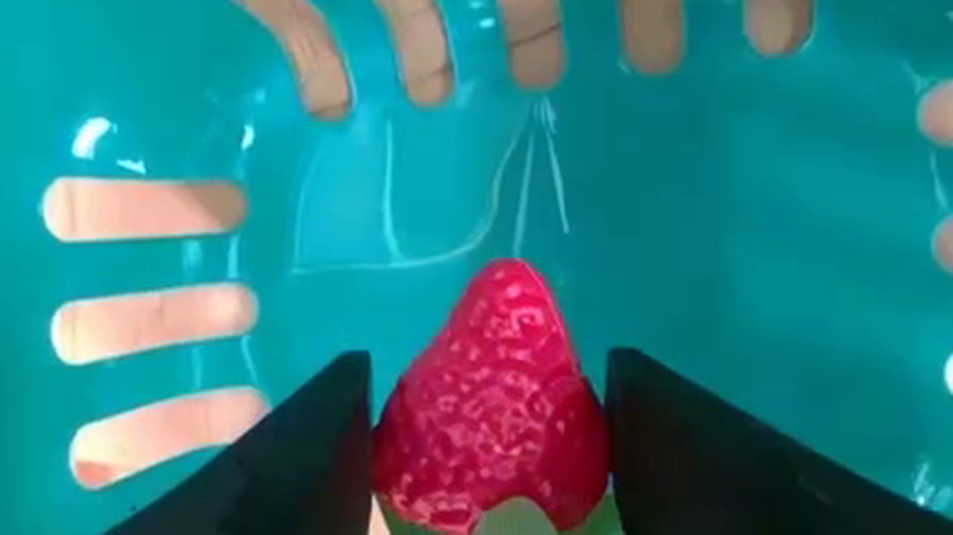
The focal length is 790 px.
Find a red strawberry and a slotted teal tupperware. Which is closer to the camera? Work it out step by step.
Red strawberry: at (492, 431), depth: about 9.2 cm
Slotted teal tupperware: at (725, 195), depth: about 17.2 cm
Comparison: 9.2 < 17.2
Closer: red strawberry
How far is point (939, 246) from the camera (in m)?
0.160
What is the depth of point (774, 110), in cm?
16.8
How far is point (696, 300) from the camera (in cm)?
17.3
